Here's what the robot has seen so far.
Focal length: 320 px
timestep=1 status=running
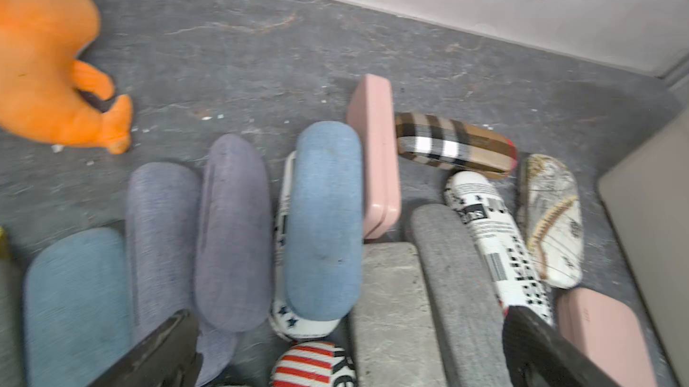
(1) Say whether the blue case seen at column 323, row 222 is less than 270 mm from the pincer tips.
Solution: Yes
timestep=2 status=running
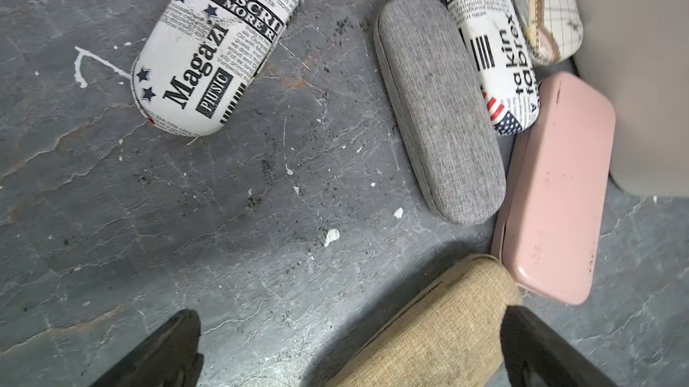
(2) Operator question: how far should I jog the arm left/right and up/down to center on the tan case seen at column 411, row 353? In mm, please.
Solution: 34 mm right, 96 mm down
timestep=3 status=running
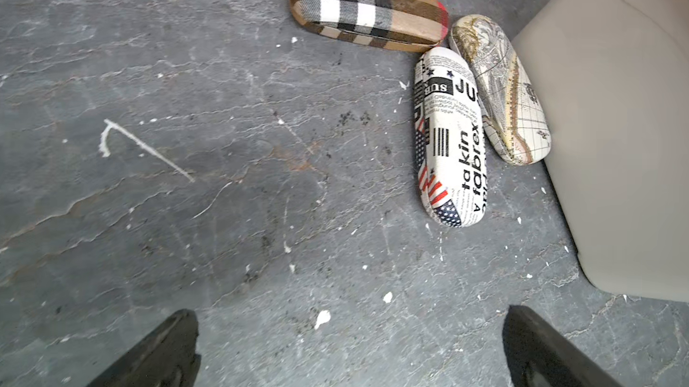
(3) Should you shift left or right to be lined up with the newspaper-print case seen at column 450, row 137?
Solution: Right
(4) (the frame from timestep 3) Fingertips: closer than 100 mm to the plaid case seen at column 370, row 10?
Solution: No
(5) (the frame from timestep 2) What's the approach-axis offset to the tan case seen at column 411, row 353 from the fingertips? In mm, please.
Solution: 55 mm
